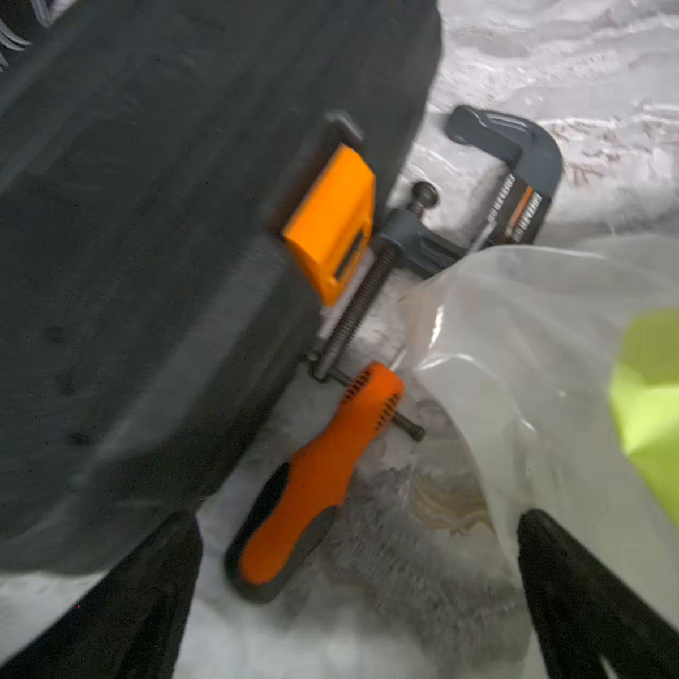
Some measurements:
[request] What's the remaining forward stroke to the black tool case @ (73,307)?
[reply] approx. 3.3 cm
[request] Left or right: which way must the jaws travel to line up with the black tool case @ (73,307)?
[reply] left
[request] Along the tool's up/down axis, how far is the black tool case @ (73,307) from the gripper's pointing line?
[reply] 4.5 cm up
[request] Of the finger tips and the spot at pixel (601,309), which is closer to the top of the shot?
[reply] the spot at pixel (601,309)
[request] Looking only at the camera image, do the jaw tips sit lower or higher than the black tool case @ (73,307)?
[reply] lower
